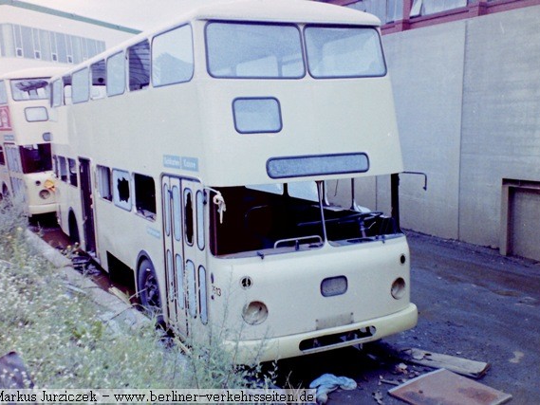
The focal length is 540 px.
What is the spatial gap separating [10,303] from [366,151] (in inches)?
161

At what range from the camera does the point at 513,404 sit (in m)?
5.55

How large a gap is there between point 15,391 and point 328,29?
482 cm

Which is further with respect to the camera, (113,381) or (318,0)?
(318,0)

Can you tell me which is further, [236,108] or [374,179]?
[374,179]

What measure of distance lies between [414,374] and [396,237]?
64.1 inches

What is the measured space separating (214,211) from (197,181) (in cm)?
45

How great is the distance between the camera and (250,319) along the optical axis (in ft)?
18.4

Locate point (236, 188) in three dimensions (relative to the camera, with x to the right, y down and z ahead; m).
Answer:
(-0.50, -0.21, 8.04)

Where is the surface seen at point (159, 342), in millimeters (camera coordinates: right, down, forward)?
(-1068, 1363, 5226)

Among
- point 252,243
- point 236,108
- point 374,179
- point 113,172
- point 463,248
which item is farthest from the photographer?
point 374,179

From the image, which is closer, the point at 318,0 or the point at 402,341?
the point at 402,341

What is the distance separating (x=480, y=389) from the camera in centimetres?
585

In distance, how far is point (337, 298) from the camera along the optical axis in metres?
5.90

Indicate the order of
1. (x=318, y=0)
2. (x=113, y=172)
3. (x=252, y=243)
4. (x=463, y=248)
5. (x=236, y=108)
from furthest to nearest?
(x=318, y=0) → (x=463, y=248) → (x=113, y=172) → (x=252, y=243) → (x=236, y=108)

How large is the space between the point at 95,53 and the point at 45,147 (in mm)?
27858

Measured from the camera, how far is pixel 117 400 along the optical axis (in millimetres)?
3702

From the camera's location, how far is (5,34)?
33593 mm

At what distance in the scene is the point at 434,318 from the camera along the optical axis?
821 cm

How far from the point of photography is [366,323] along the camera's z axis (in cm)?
603

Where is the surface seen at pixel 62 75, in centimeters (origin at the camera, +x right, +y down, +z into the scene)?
(-459, -281, 1195)

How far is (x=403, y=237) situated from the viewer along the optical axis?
6402 millimetres

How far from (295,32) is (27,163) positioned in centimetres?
1181
